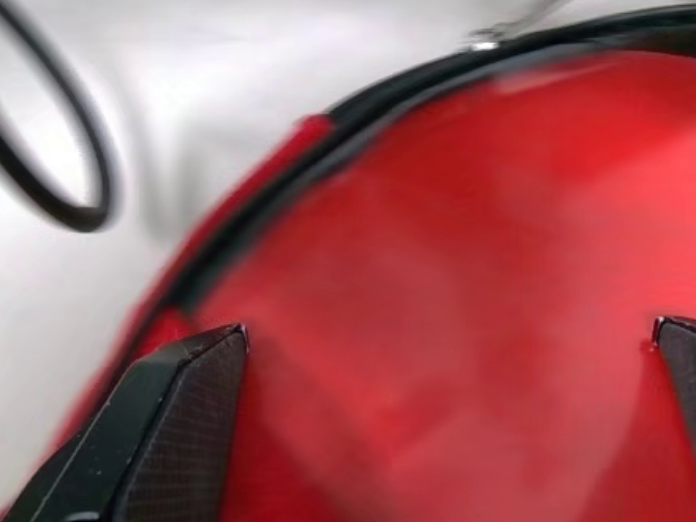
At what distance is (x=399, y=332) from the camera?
0.104 m

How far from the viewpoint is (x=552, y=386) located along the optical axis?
9.9 centimetres

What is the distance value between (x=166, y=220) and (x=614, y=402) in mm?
98

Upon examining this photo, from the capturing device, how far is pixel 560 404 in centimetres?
9.8

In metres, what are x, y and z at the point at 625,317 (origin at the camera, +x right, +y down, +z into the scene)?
(0.048, 0.010, 0.105)

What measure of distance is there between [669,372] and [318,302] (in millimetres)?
58

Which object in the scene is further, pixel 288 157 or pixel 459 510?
pixel 288 157

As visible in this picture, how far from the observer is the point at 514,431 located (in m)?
0.096

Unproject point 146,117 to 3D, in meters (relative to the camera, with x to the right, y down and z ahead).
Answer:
(-0.050, -0.036, 0.160)

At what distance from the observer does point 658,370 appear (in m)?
0.099

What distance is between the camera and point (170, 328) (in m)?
0.109

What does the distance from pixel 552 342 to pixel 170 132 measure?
105 millimetres

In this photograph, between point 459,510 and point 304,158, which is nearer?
point 459,510

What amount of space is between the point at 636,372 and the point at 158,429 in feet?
0.246

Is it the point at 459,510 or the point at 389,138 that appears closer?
the point at 459,510

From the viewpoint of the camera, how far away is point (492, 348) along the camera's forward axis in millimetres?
102

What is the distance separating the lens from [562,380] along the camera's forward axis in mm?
100

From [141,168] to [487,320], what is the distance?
9.0 cm

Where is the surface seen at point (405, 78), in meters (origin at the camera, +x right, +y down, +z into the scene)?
(0.013, -0.040, 0.139)

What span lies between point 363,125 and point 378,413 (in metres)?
0.060

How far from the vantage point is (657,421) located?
0.095 m
